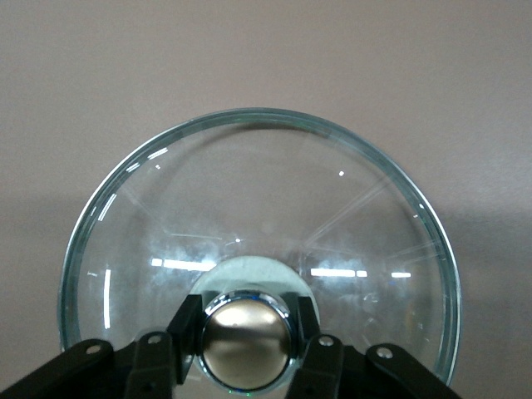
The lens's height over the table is 9 inches.
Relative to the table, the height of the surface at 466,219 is 0 inches.
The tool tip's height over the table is 2 inches.
